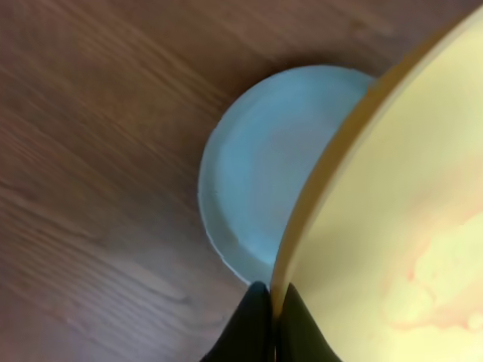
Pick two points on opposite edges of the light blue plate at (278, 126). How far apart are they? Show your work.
Actual span: about 16.0 cm
Edges: (217, 251), (313, 66)
Span in pixels = sqrt((313 - 217)^2 + (251 - 66)^2) = 208 px
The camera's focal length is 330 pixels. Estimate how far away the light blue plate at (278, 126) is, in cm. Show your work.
Distance from the camera = focal length * actual span / span in pixels = 330 * 16.0 / 208 = 25.4 cm
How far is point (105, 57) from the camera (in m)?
0.254
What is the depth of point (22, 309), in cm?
27.9
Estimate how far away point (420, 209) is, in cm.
10.8
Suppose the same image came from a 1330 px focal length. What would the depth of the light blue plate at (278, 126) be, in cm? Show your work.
Distance from the camera = focal length * actual span / span in pixels = 1330 * 16.0 / 208 = 102.3 cm
